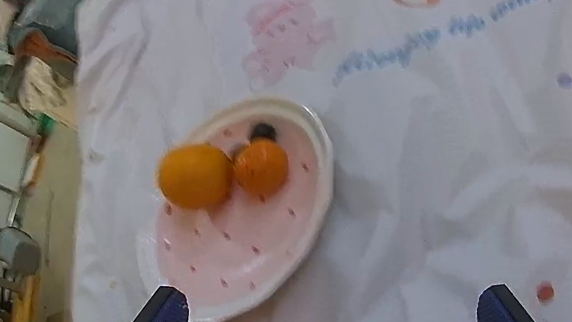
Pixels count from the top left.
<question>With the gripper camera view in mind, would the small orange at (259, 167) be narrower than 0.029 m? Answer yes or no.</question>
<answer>no</answer>
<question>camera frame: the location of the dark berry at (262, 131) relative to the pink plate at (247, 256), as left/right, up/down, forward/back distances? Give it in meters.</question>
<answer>0.007 right, 0.100 up, 0.028 forward</answer>
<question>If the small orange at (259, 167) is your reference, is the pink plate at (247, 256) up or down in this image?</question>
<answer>down</answer>
